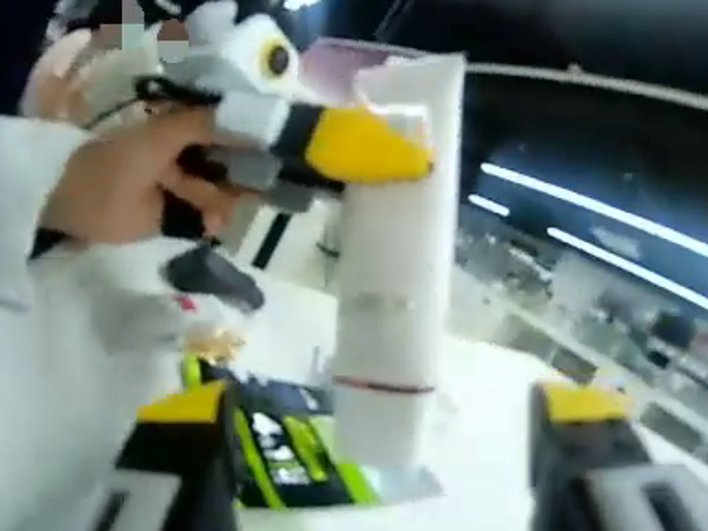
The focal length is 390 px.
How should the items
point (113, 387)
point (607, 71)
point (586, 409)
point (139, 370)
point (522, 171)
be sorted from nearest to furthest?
point (586, 409), point (113, 387), point (139, 370), point (607, 71), point (522, 171)

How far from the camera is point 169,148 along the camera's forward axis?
0.178 metres

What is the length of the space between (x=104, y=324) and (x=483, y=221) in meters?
5.401

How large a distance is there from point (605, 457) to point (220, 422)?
0.309 ft

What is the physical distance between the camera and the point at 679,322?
12.342 feet

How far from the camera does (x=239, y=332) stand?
328 millimetres

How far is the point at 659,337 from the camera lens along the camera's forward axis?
12.905 feet

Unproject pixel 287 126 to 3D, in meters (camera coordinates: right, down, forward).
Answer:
(-0.028, -0.057, 0.151)

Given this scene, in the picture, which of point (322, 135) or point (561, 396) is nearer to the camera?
point (561, 396)

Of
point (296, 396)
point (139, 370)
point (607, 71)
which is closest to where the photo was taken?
point (139, 370)

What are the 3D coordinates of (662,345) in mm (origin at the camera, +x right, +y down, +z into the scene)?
(4034, 1208, 3870)

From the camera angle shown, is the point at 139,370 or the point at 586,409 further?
the point at 139,370

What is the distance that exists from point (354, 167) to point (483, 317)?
2785 millimetres

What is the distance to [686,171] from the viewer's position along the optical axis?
2.597m

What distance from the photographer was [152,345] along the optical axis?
0.235 m

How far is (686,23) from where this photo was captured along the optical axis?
1.340 metres

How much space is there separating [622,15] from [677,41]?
0.436 m

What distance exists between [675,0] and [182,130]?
2.685 m

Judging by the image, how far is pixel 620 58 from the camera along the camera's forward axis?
210.7 cm

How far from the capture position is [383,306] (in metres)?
0.140

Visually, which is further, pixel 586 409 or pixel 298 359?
pixel 298 359

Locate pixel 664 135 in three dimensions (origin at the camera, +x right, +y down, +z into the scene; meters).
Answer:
(2.741, -1.073, 2.465)

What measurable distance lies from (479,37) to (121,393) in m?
3.989
